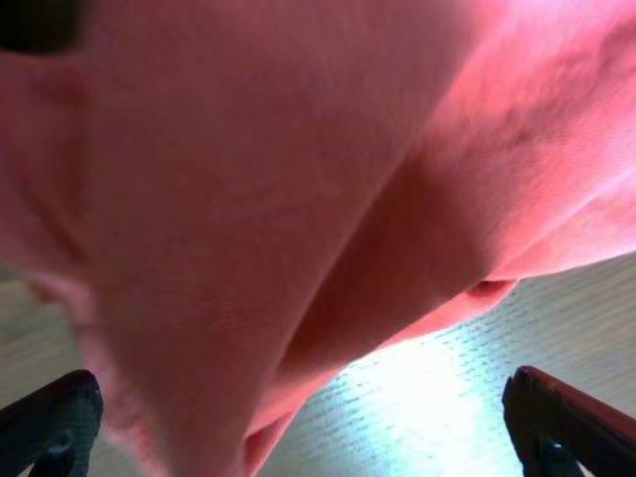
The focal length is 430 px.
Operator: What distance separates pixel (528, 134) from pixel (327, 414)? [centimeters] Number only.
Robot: 11.8
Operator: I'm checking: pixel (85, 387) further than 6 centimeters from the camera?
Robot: yes
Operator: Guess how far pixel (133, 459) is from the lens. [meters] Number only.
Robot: 0.152
